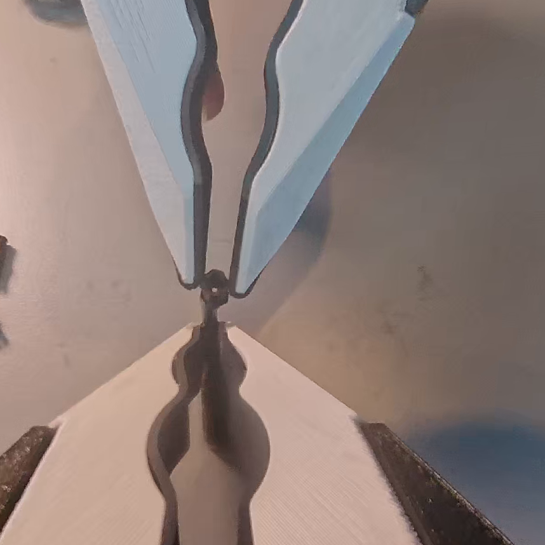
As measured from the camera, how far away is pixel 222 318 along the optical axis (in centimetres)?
16.6

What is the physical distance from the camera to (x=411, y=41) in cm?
23.1

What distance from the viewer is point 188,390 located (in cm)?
10.2

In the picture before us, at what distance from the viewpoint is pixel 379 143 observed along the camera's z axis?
0.676 feet

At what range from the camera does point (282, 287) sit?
174mm

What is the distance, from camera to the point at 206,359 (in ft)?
0.392

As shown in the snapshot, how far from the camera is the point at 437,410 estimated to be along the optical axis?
0.518 feet

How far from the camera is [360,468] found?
0.084 meters
